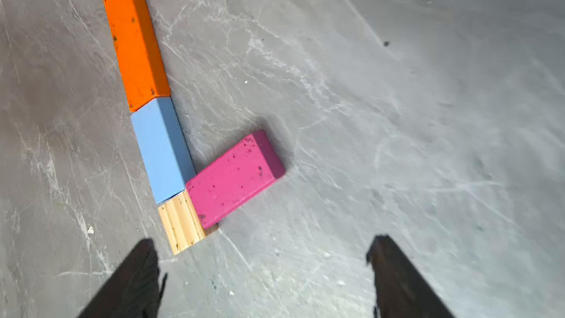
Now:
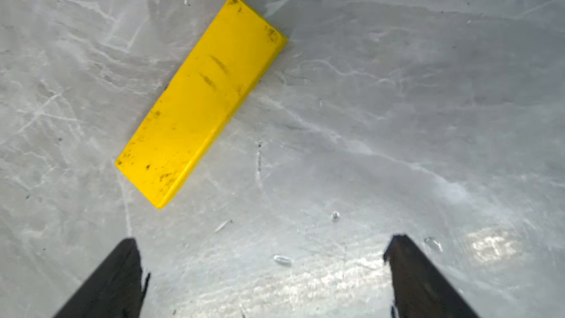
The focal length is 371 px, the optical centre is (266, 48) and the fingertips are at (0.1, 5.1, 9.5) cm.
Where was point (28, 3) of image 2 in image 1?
[499, 70]
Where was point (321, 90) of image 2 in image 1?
out of view
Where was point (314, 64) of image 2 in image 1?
out of view
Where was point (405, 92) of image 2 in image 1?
out of view
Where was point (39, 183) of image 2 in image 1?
[433, 253]
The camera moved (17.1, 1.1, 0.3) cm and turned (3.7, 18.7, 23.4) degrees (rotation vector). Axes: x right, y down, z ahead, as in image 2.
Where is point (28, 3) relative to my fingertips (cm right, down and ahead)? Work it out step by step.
In image 1: (499, 70)
Lens distortion: small
Corrected for the turn = (499, 70) rotated by (-3.7, -18.7, -23.4) degrees = (353, 30)
Parallax in x = 353 - 28 = 325 px
Pixels from centre = 353 - 266 = 87 px
Depth = (focal length * move right - pixels from centre * move ahead) / parallax = (371 * 17.1 - 87 * 0.3) / 325 = (6344.1 - 26.1) / 325 = 6318 / 325 = 19.4 cm
Right of the camera ~ -12.4 cm
Down from the camera ~ -2.2 cm
From the fingertips = (right, down, depth) - fingertips = (-12.4, -2.2, 19.4) - (0.1, 5.1, 9.5) = (-12.5, -7.3, 9.9) cm
If I closed now, would that point be between the fingertips? no
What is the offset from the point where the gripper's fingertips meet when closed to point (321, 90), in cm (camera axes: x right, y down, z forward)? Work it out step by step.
In image 1: out of view, so can't triangulate
Depth ~ 16.4 cm
Right of the camera ~ 2.4 cm
Down from the camera ~ 1.7 cm
From the fingertips = (right, down, depth) - fingertips = (2.4, 1.7, 16.4) - (0.1, 5.1, 9.5) = (2.3, -3.4, 6.9) cm
If I closed now, would that point be between the fingertips? no
